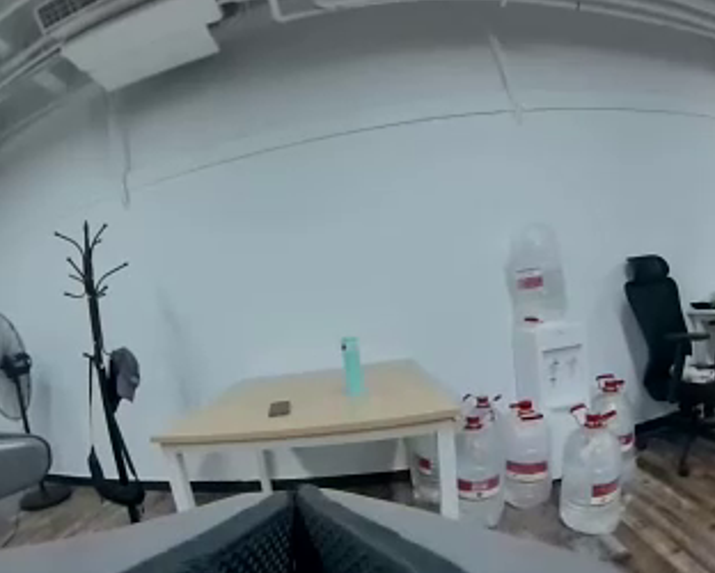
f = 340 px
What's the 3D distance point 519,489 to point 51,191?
Approximately 4.04 m
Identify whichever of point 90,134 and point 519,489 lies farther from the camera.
Point 90,134
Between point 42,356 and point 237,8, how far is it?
Approximately 3.25 m
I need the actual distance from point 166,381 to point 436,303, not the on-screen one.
Approximately 1.93 m
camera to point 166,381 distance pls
Approximately 2.18 m
